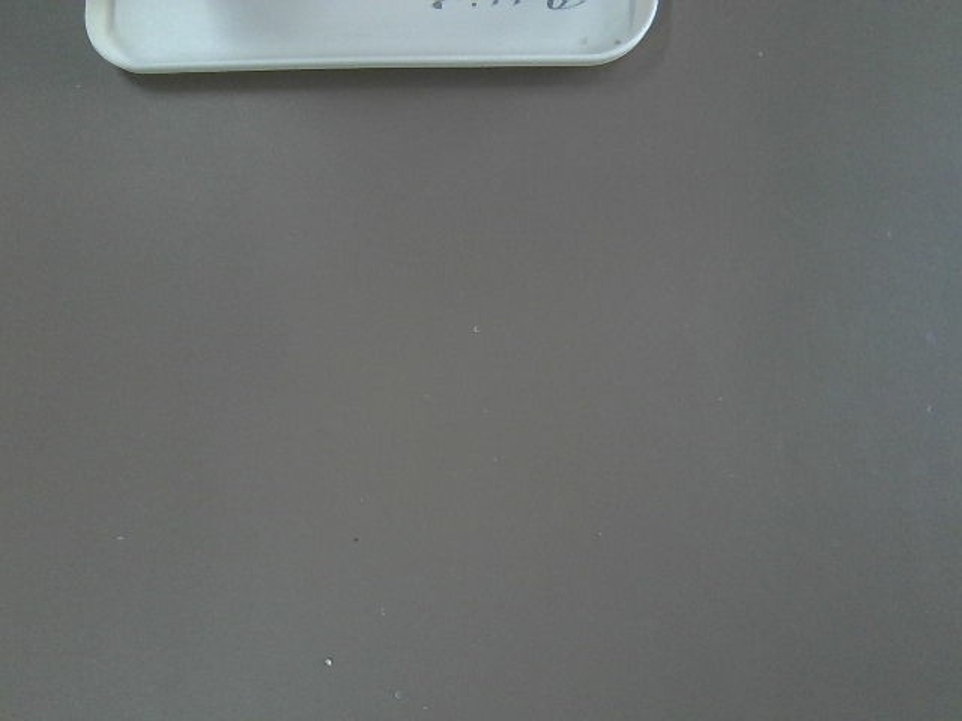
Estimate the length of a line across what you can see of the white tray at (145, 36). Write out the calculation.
Physical size ~ 29.8 cm
Edges: (90, 36), (641, 36)
Size in the image = 641 - 90 = 551 px
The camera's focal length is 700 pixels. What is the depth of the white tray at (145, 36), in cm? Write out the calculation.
Depth = focal length * physical size / size in the image = 700 * 29.8 / 551 = 37.9 cm
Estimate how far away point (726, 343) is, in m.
0.347
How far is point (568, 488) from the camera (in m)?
0.346
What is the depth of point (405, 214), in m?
0.366
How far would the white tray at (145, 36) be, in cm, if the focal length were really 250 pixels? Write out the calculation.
Depth = focal length * physical size / size in the image = 250 * 29.8 / 551 = 13.5 cm
